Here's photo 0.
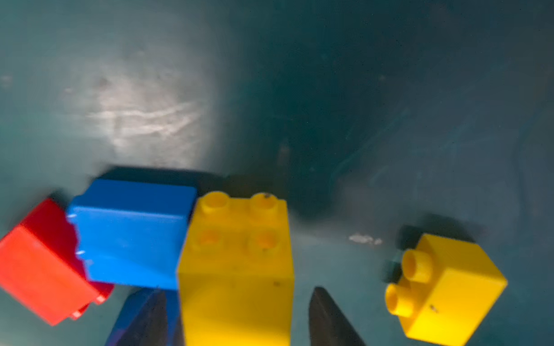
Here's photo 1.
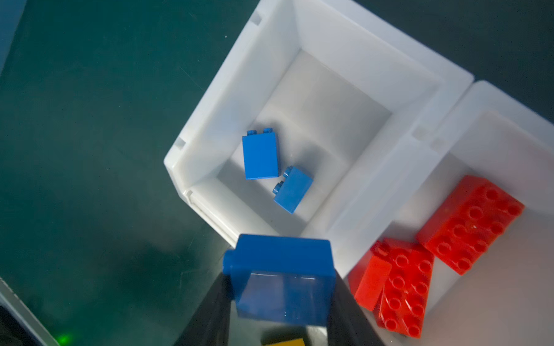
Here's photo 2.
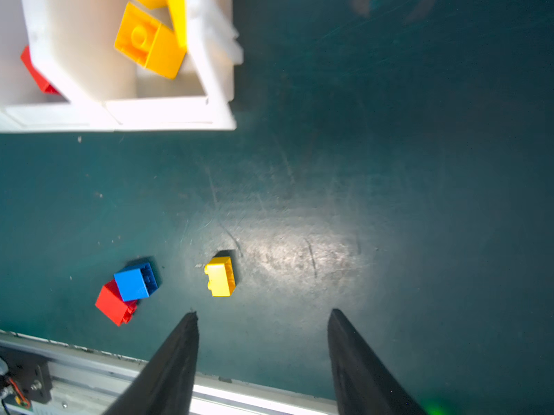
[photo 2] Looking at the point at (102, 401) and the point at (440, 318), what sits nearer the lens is the point at (440, 318).
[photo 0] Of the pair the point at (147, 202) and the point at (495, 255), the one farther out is the point at (495, 255).
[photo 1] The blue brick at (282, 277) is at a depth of 3 inches.
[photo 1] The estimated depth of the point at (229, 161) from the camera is 8 inches.
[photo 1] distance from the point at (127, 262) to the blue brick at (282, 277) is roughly 10 inches
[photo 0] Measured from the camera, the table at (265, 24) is 3 inches away.
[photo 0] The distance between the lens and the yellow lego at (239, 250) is 4 inches.
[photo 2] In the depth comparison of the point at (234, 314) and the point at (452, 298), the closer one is the point at (452, 298).
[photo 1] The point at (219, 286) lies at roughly 3 inches from the camera.
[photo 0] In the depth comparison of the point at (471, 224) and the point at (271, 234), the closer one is the point at (271, 234).
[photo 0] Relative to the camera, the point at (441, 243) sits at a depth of 5 inches.
